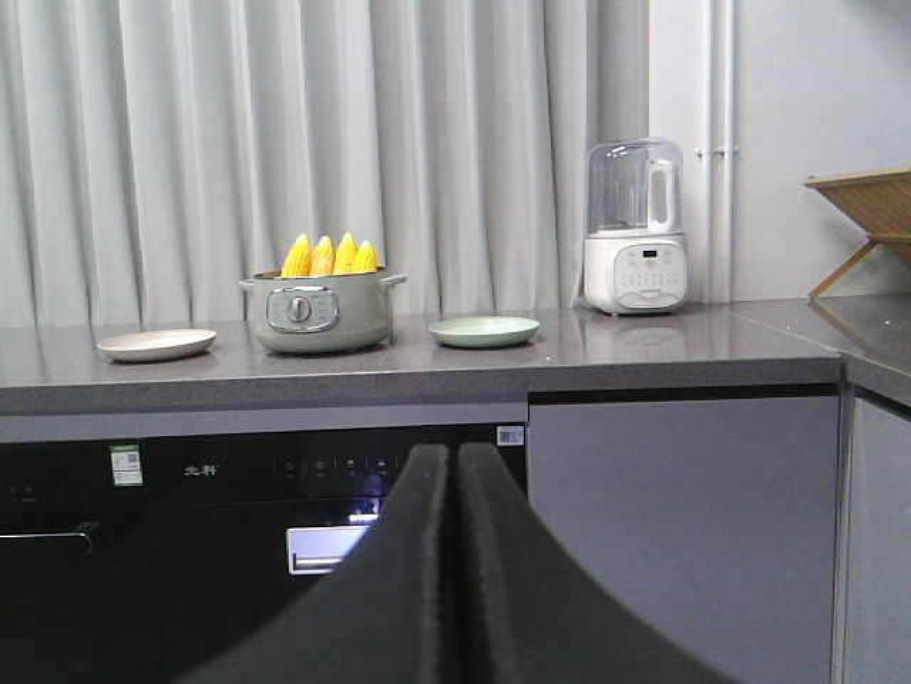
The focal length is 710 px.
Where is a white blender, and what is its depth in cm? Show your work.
Pixel: (634, 270)
Opposite edges: (635, 140), (635, 312)
Size in pixels = 312 - 140 = 172 px
True size ≈ 35.4 cm
Depth = focal length · true size / size in pixels = 710 · 35.4 / 172 = 146.1 cm
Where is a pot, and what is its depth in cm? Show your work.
Pixel: (305, 314)
Opposite edges: (249, 313), (390, 309)
Size in pixels = √((390 - 249)² + (313 - 309)²) = 141 px
True size ≈ 23.8 cm
Depth = focal length · true size / size in pixels = 710 · 23.8 / 141 = 119.8 cm
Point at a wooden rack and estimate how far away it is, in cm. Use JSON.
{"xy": [874, 198], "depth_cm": 139.4}
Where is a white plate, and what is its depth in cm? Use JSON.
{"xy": [157, 345], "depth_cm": 130.1}
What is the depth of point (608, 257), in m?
1.461
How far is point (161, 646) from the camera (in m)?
1.138
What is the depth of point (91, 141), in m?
1.634
